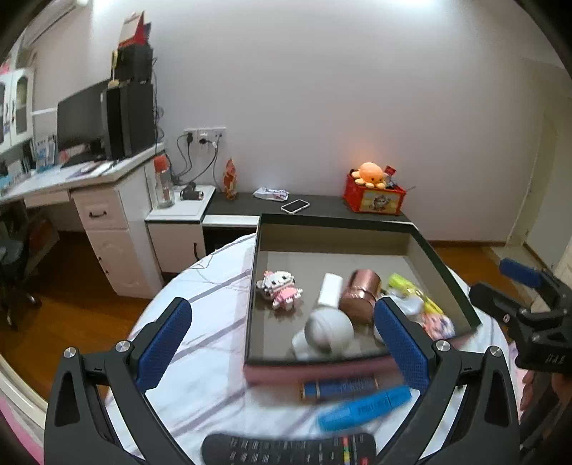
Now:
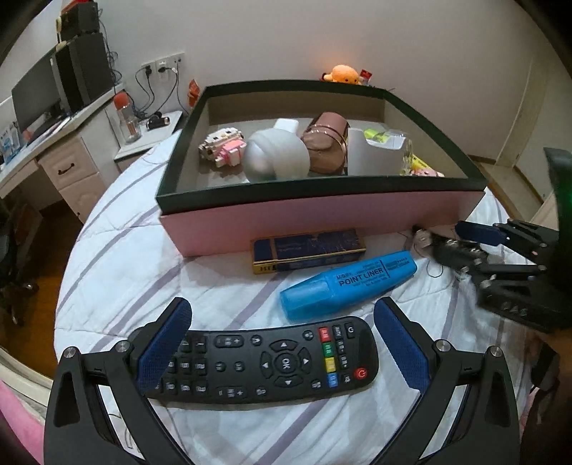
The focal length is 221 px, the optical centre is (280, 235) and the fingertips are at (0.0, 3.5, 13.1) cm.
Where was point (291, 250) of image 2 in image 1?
[329, 389]
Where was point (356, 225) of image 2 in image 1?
[374, 370]
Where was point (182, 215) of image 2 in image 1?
[259, 368]
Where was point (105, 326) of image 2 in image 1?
[177, 423]
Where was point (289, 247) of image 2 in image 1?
[328, 387]
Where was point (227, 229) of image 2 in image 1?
[287, 375]
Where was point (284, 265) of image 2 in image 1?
[323, 398]
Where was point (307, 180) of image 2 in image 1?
[351, 355]
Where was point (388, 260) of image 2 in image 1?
[392, 394]
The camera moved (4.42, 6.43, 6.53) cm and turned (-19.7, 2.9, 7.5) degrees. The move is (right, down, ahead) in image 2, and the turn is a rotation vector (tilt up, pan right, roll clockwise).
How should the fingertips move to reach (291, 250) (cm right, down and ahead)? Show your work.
Match in image 1: (329, 389)
Lens distortion: too large to triangulate
Depth by eye ≈ 14.4 cm
Right of the camera = (x − centre x) × depth ÷ focal length = (291 − 280) × 14.4 ÷ 221 = 0.7 cm
Down from the camera = (y − centre y) × depth ÷ focal length = (250 − 235) × 14.4 ÷ 221 = 1.0 cm
From the fingertips = (right, down, depth) − fingertips = (0.7, 1.0, 14.4) − (0.0, 3.5, 13.1) = (0.7, -2.5, 1.3) cm
Between the fingers? no
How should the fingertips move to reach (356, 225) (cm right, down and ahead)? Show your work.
Match in image 1: (374, 370)
Lens distortion: too large to triangulate
Depth by eye ≈ 15.5 cm
Right of the camera ≈ 5.5 cm
Down from the camera ≈ -0.7 cm
From the fingertips = (right, down, depth) − fingertips = (5.5, -0.7, 15.5) − (0.0, 3.5, 13.1) = (5.5, -4.2, 2.4) cm
Between the fingers? no
